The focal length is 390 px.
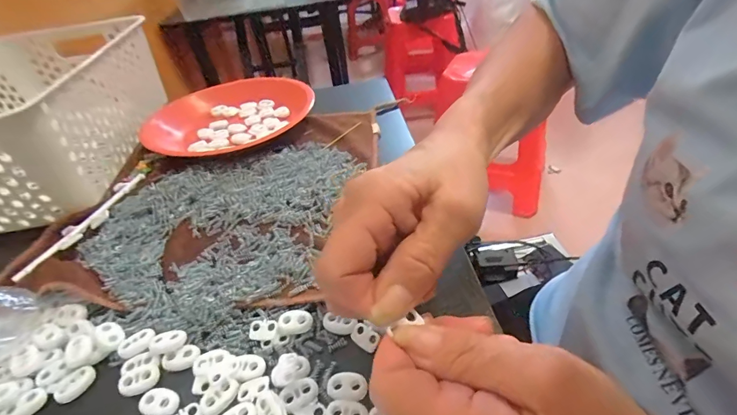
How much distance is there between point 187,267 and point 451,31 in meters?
2.127

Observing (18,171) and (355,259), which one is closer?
(355,259)

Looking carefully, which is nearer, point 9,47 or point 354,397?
point 354,397

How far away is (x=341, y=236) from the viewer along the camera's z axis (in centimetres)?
17.1

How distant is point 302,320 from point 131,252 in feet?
0.555

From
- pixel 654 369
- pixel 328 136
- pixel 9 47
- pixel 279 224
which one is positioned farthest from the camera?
pixel 9 47

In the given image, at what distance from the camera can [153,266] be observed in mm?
304

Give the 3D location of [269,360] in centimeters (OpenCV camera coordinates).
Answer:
(-6.0, 9.3, 23.5)

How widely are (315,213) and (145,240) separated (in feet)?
0.478

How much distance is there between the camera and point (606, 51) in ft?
0.892

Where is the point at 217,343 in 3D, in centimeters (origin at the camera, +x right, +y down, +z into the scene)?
(-9.7, 8.7, 24.9)

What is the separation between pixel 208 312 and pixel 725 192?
0.291 m

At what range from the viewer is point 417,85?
7.035 ft

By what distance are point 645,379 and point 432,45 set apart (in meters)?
2.051

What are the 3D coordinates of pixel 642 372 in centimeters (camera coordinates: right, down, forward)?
(17.4, 10.5, 24.6)

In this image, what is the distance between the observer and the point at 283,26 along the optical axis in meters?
1.358

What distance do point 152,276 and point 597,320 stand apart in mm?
335

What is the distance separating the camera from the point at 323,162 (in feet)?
1.253

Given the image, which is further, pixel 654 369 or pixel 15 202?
pixel 15 202

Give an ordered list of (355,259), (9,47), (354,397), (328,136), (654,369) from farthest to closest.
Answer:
1. (9,47)
2. (328,136)
3. (654,369)
4. (354,397)
5. (355,259)

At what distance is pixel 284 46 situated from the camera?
1454mm

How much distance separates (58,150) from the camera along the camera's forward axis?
34.1cm

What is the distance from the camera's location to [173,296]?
272mm
